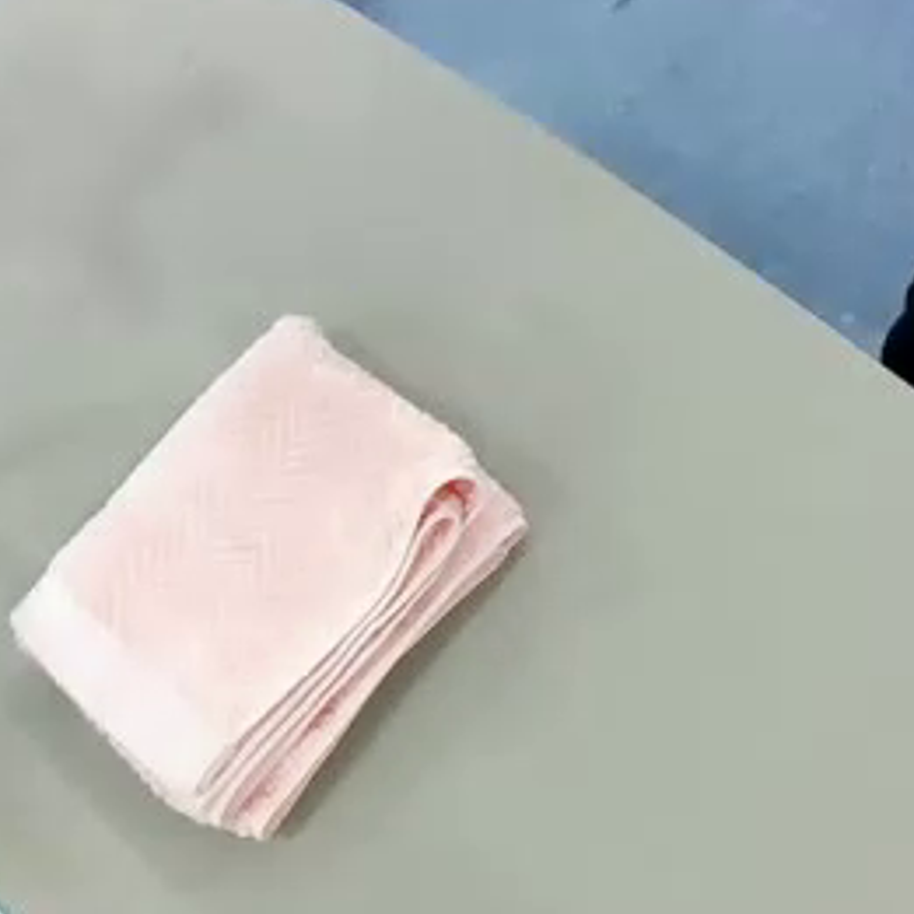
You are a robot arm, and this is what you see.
What is the depth value of the towel at (274, 569), in mm?
689

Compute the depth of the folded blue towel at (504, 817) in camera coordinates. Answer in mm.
can't see any folded blue towel

